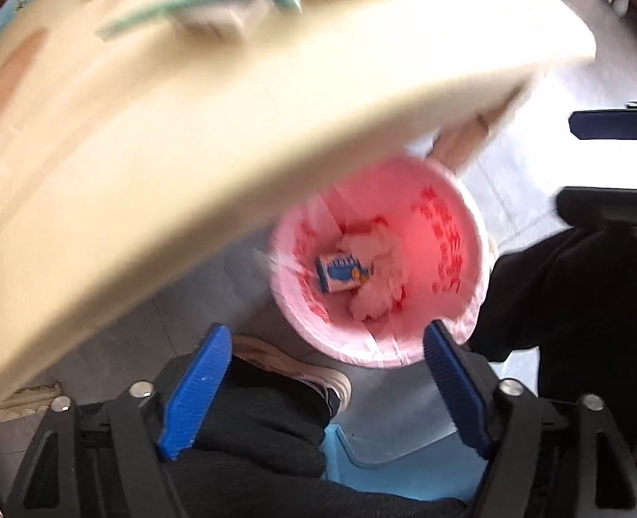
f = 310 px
Compute the depth of the small blue-and-white cardboard box located at 342,272 in camera coordinates. In cm, please. Roughly is fine. 56
Compute the depth of the crumpled white tissue wad located at 380,276 in camera coordinates. In cm, please. Roughly is fine. 57
Compute the depth of the spot at 308,226 in camera coordinates. In cm, please. Roughly is fine. 44
Compute the depth of the pink printed plastic bag located at 451,306 in camera coordinates. In cm, please. Roughly is fine. 36
